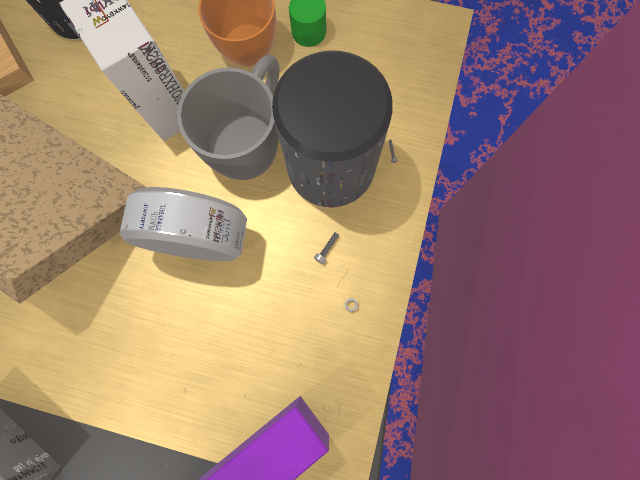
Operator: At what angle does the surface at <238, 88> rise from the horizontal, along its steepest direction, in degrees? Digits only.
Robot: 87
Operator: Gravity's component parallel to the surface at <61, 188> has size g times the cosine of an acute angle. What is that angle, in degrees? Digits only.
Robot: 55
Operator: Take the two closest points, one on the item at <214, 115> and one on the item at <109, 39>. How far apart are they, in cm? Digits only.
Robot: 1.1
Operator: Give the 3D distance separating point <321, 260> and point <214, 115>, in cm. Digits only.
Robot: 15.0
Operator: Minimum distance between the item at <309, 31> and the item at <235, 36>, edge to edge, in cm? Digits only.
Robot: 1.2
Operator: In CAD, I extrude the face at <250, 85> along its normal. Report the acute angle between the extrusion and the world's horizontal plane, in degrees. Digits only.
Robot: 1
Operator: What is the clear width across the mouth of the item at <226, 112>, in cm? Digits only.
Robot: 6.5
